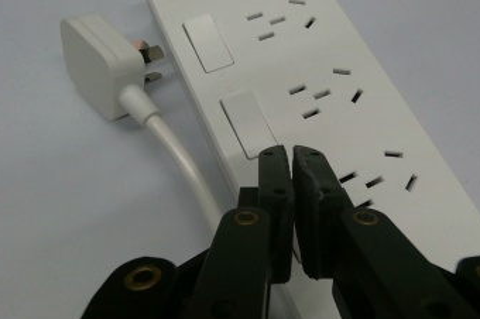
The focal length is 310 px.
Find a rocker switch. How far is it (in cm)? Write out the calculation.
Position in the image: (247, 123)
Edges: (234, 130), (263, 116)
Span in the image = sqrt((263 - 234)^2 + (130 - 116)^2) = 32 px
Real span ≈ 1.4 cm
Depth = focal length * real span / span in the image = 310 * 1.4 / 32 = 13.6 cm
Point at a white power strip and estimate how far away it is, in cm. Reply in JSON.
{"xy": [363, 112], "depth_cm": 13.2}
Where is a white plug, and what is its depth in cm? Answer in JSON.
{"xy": [99, 67], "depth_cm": 12.3}
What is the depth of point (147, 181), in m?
0.14
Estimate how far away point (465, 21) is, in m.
0.19
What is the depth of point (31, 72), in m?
0.15
